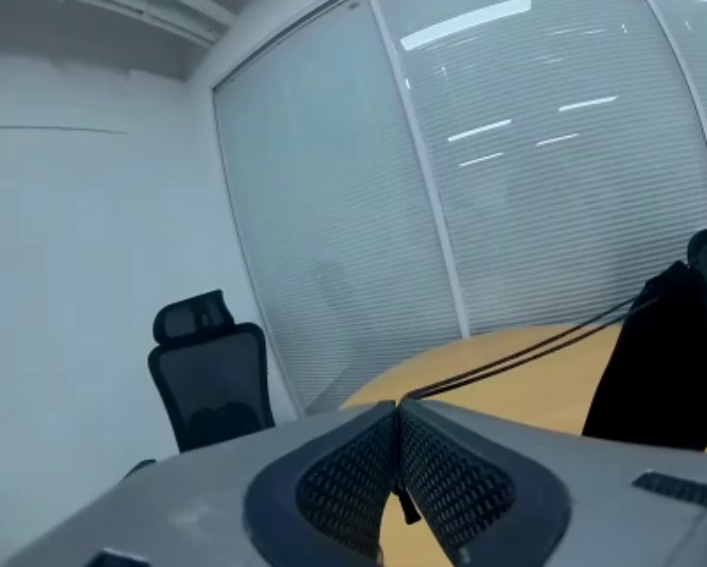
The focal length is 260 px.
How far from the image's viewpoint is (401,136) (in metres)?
0.900

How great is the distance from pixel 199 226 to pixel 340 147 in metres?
0.845

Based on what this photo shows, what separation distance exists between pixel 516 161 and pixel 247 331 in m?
1.141

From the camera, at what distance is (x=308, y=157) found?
3.627 feet

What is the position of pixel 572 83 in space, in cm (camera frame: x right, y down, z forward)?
(71.5, -67.5, 57.1)

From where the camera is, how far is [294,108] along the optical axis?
1084 mm

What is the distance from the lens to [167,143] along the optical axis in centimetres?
122.3

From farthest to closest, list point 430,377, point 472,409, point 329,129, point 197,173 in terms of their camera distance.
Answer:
point 197,173, point 329,129, point 430,377, point 472,409

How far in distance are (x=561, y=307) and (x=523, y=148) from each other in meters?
0.574

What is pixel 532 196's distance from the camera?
0.742 metres

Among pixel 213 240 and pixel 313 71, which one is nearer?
pixel 313 71

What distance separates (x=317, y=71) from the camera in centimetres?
99.0

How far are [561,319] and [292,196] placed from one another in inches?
48.27

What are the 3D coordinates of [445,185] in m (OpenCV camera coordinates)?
(0.326, -0.351, 0.873)

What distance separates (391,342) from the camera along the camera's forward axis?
111.9 cm

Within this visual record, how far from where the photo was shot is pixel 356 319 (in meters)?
1.175

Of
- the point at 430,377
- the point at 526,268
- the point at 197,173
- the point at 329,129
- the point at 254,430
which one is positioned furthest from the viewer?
the point at 197,173

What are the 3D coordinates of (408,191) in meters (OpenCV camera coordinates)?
(0.203, -0.346, 0.938)

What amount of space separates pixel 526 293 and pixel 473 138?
0.584m

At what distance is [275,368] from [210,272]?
647 millimetres

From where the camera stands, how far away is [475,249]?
2.870 feet

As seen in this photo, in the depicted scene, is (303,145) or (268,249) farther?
(268,249)
